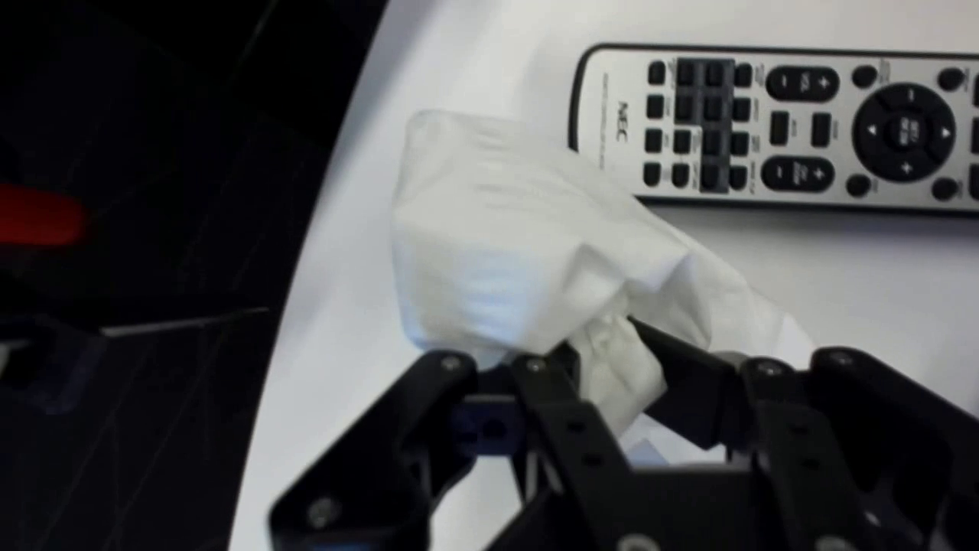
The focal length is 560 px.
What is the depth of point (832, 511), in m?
0.07
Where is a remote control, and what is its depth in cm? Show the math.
Position in the image: (765, 127)
Opposite edges: (772, 202), (777, 49)
Size in the image = sqrt((777 - 772)^2 + (202 - 49)^2) = 153 px
Real size: about 5.0 cm
Depth = focal length * real size / size in the image = 560 * 5.0 / 153 = 18.3 cm
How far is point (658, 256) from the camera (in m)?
0.15
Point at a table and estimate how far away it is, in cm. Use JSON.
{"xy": [344, 306], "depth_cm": 20.5}
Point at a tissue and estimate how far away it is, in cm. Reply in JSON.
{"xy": [535, 229], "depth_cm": 14.3}
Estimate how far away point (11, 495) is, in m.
0.97
